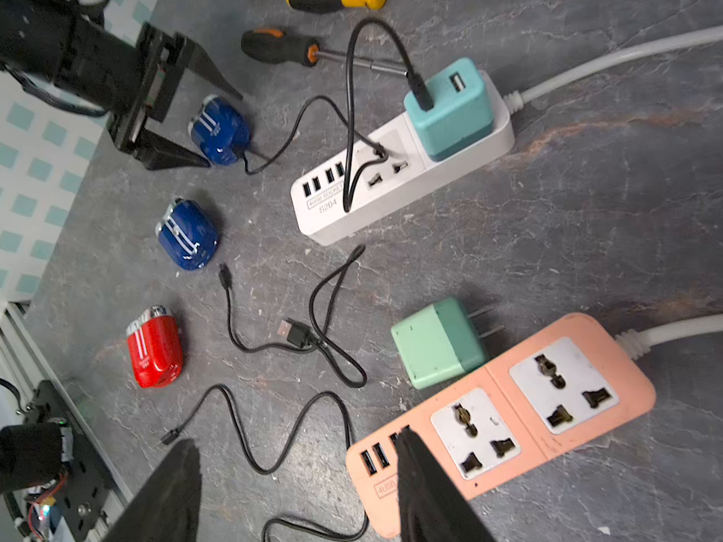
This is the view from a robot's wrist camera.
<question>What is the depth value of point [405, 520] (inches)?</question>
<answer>4.0 in.</answer>
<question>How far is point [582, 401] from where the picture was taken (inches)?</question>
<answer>8.3 in.</answer>
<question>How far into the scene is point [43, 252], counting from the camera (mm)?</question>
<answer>572 mm.</answer>
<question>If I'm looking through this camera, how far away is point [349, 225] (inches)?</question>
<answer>11.7 in.</answer>
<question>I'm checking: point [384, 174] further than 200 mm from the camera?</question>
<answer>Yes.</answer>
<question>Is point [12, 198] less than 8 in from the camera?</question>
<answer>No.</answer>
